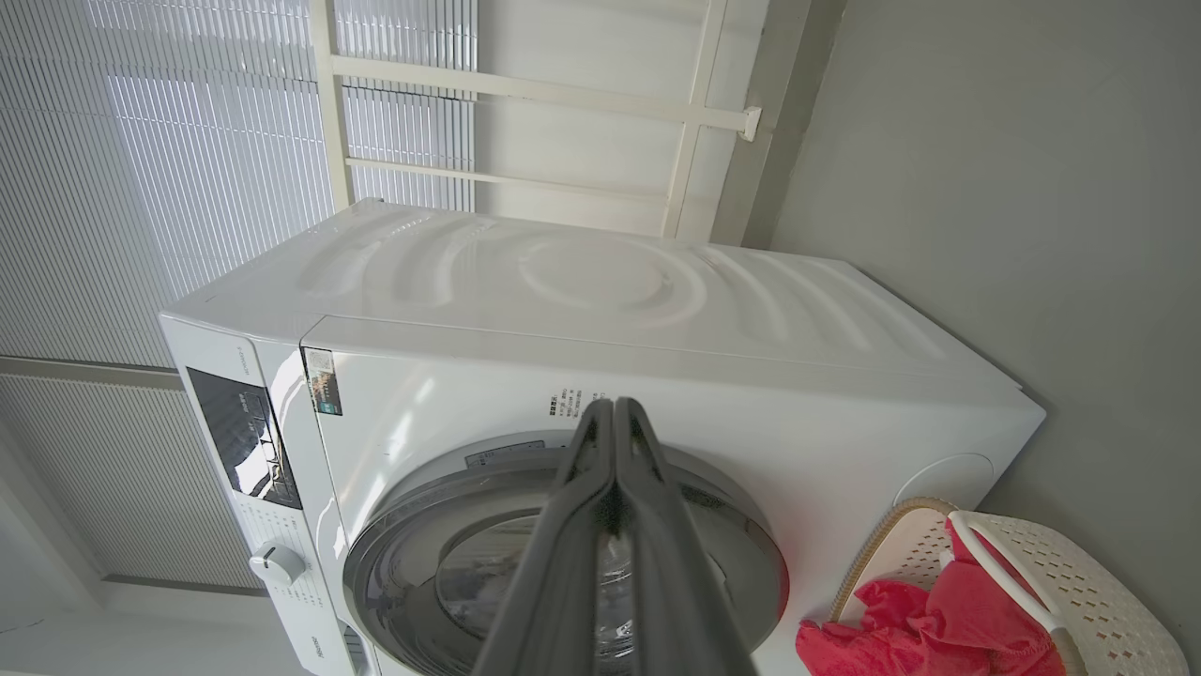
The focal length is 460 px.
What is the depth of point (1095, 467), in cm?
39.6
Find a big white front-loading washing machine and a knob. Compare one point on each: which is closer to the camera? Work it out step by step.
Big white front-loading washing machine: pixel (402, 350), depth ≈ 38.2 cm
Knob: pixel (277, 564), depth ≈ 48.6 cm
Compare the depths: 38.2 < 48.6
Closer: big white front-loading washing machine
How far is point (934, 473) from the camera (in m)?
0.442
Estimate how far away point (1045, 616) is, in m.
0.279
